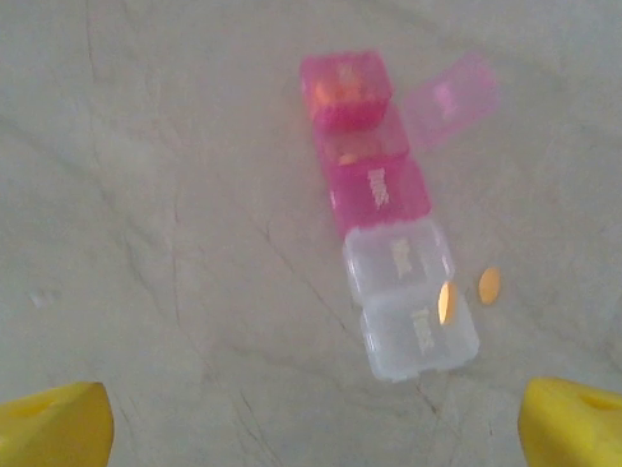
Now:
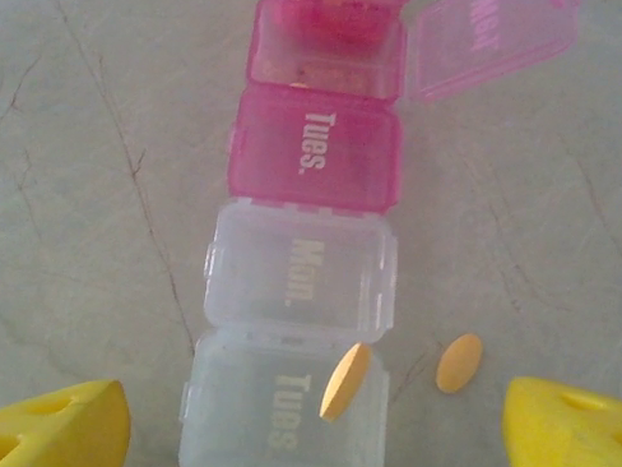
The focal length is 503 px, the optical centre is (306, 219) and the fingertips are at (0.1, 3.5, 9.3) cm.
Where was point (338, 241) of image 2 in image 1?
[412, 236]
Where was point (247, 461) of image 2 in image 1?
[413, 360]
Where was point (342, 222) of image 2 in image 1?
[410, 226]
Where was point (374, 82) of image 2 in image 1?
[382, 143]
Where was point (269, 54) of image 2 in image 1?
[326, 146]
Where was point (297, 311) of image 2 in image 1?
[407, 279]
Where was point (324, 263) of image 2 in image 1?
[410, 250]
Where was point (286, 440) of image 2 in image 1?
[428, 343]
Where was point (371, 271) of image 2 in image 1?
[434, 246]
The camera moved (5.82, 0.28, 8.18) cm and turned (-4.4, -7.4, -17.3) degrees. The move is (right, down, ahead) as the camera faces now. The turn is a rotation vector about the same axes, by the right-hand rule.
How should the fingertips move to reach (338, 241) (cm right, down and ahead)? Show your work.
Match in image 1: (412, 236)
Lens distortion: small
Without the rotation = (412, 236) rotated by (4.4, 7.4, 17.3) degrees = (476, 240)
Disparity in x = 476 − 338 = 138 px
Pixels from centre = 476 − 306 = 170 px
Depth = (focal length × move right − pixels from centre × move ahead) / disparity = (503 × 5.82 − 170 × 8.18) / 138 = (2927.46 − 1390.6) / 138 = 1536.86 / 138 = 11.1 cm
Right of the camera = (x − centre x) × depth / focal length = (338 − 306) × 11.1 / 503 = 0.7 cm
Down from the camera = (y − centre y) × depth / focal length = (241 − 219) × 11.1 / 503 = 0.5 cm
Offset = (right, down, depth) − fingertips = (0.7, 0.5, 11.1) − (0.1, 3.5, 9.3) = (0.6, -3.0, 1.8) cm
Would the fingertips close on that exact spot? no
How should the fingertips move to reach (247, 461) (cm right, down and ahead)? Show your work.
Match in image 1: (413, 360)
Lens distortion: small
Without the rotation = (413, 360) rotated by (4.4, 7.4, 17.3) degrees = (437, 359)
Disparity in x = 437 − 247 = 190 px
Pixels from centre = 437 − 306 = 131 px
Depth = (focal length × move right − pixels from centre × move ahead) / disparity = (503 × 5.82 − 131 × 8.18) / 190 = (2927.46 − 1071.58) / 190 = 1855.88 / 190 = 9.8 cm
Right of the camera = (x − centre x) × depth / focal length = (247 − 306) × 9.8 / 503 = -1.1 cm
Down from the camera = (y − centre y) × depth / focal length = (461 − 219) × 9.8 / 503 = 4.7 cm
Offset = (right, down, depth) − fingertips = (-1.1, 4.7, 9.8) − (0.1, 3.5, 9.3) = (-1.2, 1.2, 0.5) cm
Would the fingertips close on that exact spot? maybe
